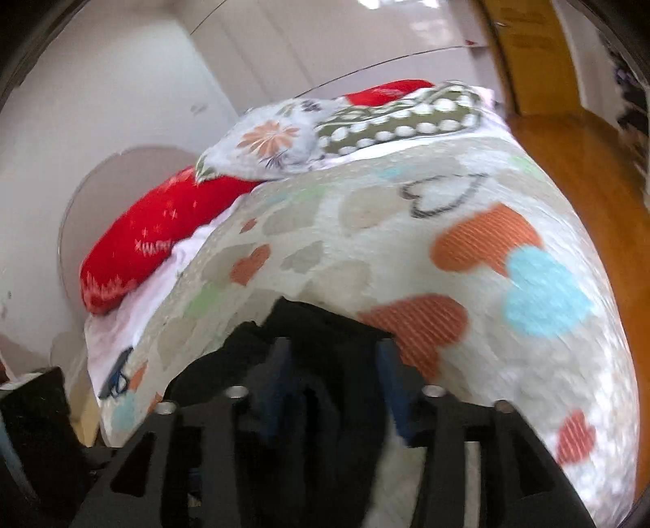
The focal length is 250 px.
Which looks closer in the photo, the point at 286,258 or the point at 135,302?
the point at 286,258

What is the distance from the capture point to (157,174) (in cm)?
140.2

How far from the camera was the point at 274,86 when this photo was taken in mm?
1686

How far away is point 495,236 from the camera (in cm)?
19.9

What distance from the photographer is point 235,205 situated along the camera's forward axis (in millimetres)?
715

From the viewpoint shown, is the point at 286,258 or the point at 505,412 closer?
the point at 505,412

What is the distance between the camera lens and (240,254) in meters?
0.45

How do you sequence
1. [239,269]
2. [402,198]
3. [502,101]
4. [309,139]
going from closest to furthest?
[402,198] → [239,269] → [309,139] → [502,101]

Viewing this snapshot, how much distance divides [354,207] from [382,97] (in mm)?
770

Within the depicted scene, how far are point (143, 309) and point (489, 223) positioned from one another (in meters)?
0.80

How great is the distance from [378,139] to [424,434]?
0.58 metres

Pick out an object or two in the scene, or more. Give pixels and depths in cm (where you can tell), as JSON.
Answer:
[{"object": "red pillow", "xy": [150, 240], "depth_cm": 68.5}, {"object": "pants", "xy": [321, 325], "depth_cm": 21.6}, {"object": "blue strap", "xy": [116, 378]}, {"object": "floral pillow", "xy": [264, 150], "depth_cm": 62.3}, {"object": "dotted pillow", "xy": [406, 122], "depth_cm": 44.7}]

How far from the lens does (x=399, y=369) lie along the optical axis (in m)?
0.09

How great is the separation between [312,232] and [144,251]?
698 mm

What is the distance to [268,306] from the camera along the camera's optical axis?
0.999ft

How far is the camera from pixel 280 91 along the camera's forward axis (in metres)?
1.72

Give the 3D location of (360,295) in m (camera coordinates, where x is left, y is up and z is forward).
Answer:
(-0.028, -0.015, 0.240)

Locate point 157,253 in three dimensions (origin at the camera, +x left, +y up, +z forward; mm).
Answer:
(608, 94, 722)
